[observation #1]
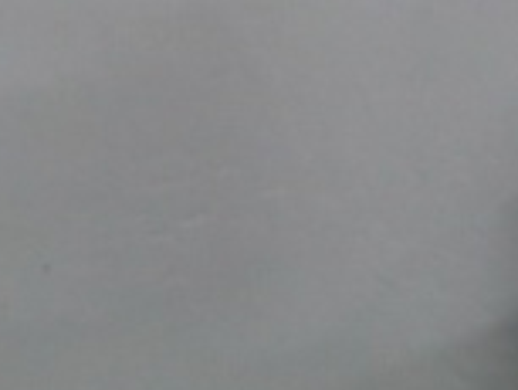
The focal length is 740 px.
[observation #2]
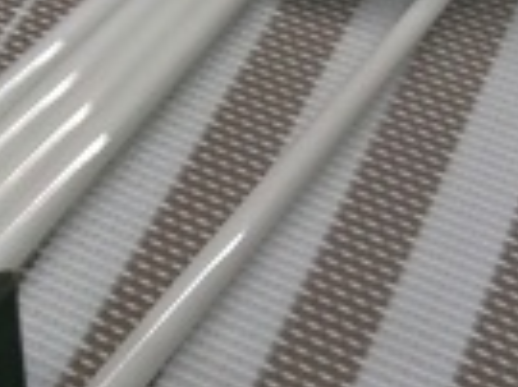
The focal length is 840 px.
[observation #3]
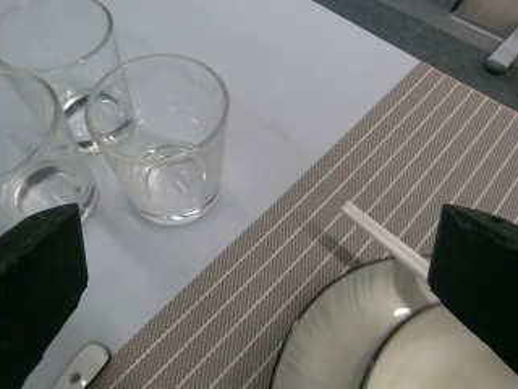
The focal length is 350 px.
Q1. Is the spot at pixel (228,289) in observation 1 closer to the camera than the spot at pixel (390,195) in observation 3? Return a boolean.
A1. True

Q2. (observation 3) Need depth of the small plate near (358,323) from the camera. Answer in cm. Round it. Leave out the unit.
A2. 20

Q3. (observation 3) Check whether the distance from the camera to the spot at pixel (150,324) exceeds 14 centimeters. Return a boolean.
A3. True

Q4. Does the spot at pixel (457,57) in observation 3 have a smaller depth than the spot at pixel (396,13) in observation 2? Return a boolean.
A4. False

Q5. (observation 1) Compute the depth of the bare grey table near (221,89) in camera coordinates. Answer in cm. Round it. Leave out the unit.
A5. 13

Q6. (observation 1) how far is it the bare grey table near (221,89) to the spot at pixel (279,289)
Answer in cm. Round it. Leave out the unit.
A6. 4

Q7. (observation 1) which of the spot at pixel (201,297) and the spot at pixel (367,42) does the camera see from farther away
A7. spot at pixel (367,42)

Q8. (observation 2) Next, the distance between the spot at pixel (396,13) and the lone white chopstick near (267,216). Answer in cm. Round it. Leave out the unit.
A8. 4

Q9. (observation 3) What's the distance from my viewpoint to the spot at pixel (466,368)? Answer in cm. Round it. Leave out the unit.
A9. 17

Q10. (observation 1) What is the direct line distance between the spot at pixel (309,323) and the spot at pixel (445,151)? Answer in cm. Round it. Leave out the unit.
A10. 4

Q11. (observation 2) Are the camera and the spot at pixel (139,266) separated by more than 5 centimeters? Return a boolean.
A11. True

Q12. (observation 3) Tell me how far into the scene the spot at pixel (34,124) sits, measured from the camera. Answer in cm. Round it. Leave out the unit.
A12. 21

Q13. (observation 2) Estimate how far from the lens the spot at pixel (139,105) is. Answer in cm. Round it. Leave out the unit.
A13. 12

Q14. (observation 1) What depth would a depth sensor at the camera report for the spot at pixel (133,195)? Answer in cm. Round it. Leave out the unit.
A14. 12

